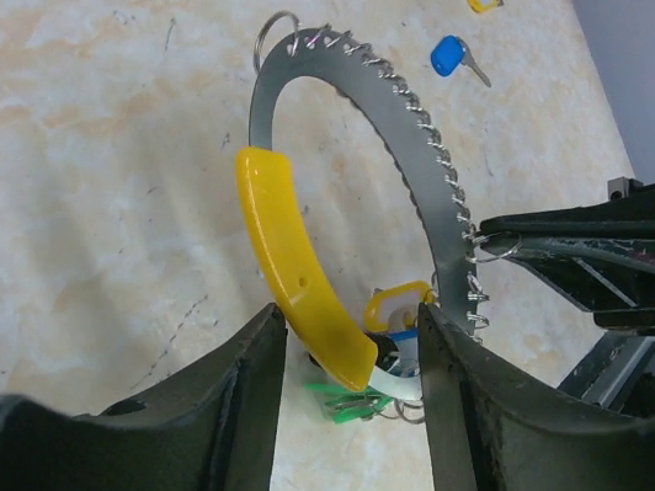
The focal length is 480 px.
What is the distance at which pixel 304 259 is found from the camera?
0.140 metres

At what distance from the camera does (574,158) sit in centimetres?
50.0

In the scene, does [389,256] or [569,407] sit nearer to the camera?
[569,407]

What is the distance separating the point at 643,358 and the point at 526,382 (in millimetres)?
493

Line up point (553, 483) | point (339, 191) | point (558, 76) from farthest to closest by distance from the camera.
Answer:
point (558, 76)
point (339, 191)
point (553, 483)

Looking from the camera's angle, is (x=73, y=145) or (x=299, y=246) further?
(x=73, y=145)

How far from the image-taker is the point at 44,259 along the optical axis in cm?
17.7

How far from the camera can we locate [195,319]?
205 millimetres

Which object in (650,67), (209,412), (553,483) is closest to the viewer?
(553,483)

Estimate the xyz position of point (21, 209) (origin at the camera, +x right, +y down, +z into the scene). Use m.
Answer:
(-0.110, -0.013, 0.176)

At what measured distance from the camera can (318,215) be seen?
261 millimetres

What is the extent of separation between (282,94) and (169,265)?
118mm

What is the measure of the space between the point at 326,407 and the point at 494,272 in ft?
0.605

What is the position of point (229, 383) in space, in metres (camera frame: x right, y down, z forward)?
(-0.018, 0.025, 0.088)

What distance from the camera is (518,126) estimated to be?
0.436 m

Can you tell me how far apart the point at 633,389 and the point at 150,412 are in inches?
19.60

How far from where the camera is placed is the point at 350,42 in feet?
0.525

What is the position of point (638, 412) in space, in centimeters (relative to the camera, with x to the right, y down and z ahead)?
(28.6, 15.4, 42.3)

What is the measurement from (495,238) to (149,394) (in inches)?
5.97

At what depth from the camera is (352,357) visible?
0.474ft

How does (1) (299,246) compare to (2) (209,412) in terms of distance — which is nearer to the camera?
(2) (209,412)

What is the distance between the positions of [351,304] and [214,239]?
0.083 metres

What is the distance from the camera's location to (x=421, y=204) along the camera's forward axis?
0.178 meters
